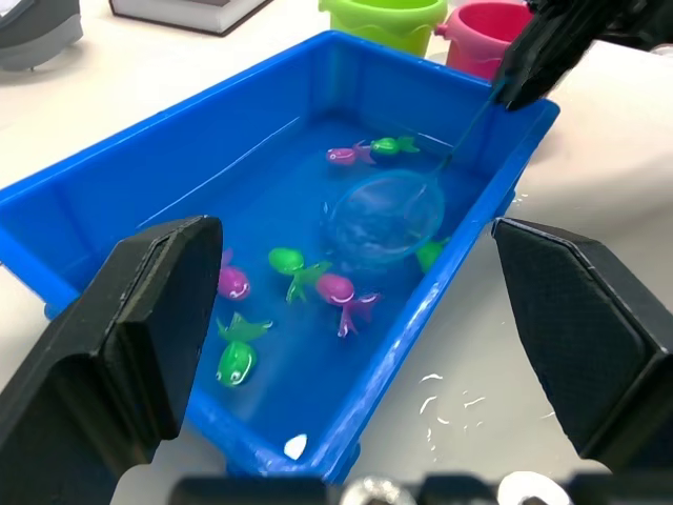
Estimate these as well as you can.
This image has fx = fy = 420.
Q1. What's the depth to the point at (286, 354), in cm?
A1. 21.1

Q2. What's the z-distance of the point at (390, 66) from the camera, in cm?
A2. 32.1

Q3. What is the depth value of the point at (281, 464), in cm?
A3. 12.4

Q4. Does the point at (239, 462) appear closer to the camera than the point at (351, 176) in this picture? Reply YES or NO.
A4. YES

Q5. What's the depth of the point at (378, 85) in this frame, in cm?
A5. 33.4

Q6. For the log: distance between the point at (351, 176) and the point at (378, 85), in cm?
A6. 8.3

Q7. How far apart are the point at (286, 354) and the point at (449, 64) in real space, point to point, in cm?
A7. 28.9

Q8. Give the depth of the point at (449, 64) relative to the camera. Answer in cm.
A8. 35.8

